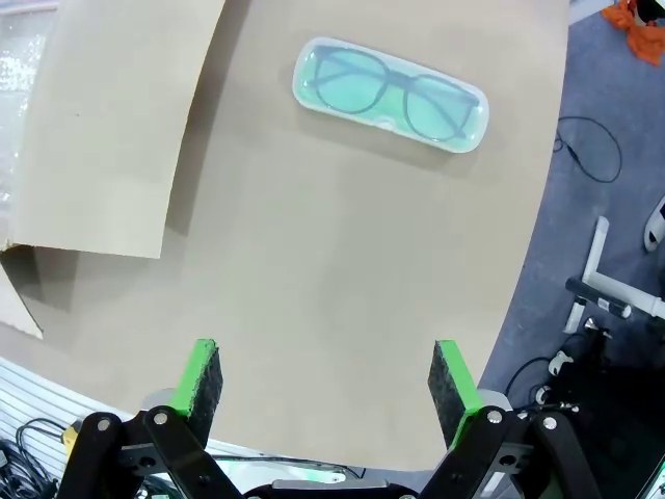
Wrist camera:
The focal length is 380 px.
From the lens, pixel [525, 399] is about 1380mm away.
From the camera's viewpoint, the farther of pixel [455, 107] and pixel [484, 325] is pixel [484, 325].
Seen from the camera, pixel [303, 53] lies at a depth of 267mm.
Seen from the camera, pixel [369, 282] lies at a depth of 329mm.
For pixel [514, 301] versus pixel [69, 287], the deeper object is pixel [514, 301].
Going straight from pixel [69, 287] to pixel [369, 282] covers 299mm.
